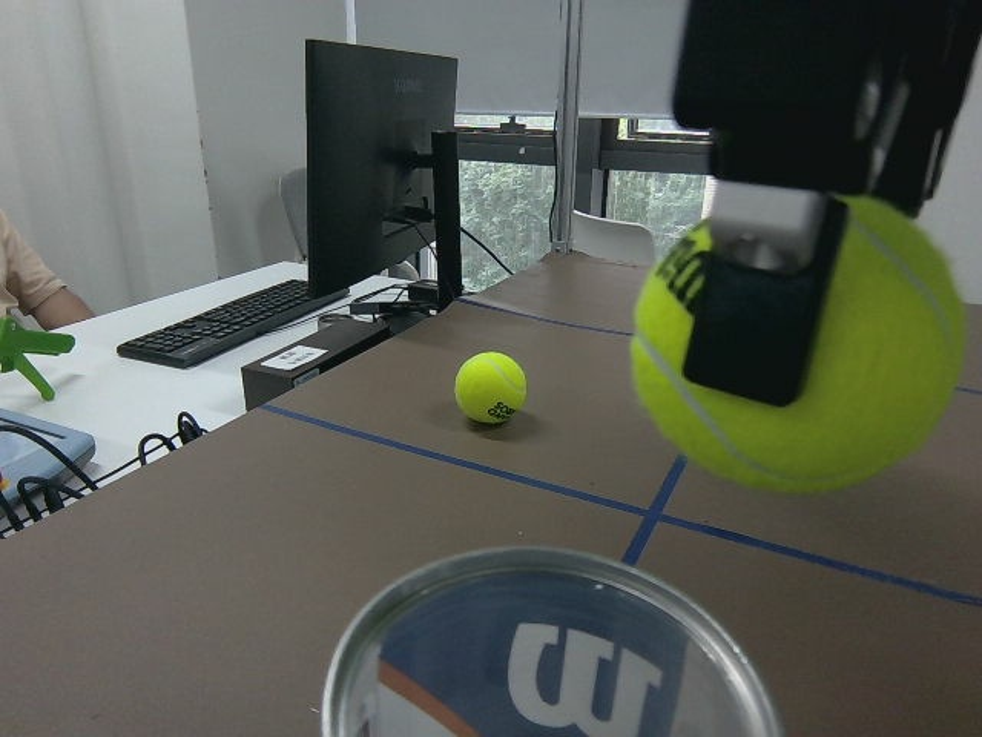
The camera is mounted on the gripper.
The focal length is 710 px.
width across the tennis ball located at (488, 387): 67 mm
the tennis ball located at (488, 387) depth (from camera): 662 mm
